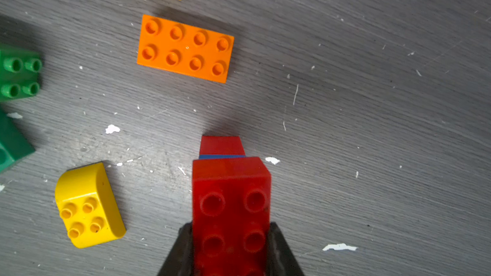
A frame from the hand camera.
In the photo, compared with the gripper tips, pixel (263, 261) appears lower.
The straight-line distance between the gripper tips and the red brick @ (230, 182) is 0.029 m.
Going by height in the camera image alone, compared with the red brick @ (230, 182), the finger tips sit lower.
